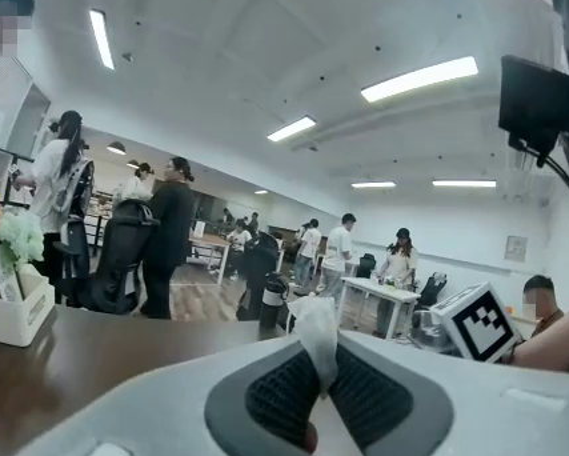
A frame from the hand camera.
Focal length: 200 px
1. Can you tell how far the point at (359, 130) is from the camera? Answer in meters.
approx. 3.50m
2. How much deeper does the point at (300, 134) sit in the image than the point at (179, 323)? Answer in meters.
approx. 3.88m
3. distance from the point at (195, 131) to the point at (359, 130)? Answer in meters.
approx. 3.40m
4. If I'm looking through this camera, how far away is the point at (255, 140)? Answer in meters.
approx. 4.75m
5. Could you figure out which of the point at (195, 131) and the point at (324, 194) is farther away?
the point at (324, 194)
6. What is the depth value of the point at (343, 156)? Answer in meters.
approx. 4.87m
